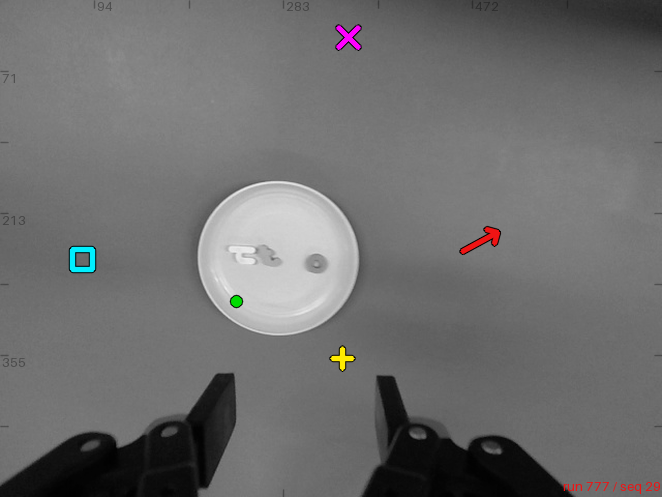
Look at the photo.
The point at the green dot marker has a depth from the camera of 52 cm.
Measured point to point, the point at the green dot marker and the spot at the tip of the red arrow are 36 cm apart.
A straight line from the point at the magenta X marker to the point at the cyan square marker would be 43 cm long.
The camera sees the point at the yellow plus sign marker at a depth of 56 cm.
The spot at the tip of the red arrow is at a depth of 53 cm.
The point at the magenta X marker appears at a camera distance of 47 cm.
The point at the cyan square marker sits 51 cm from the camera.
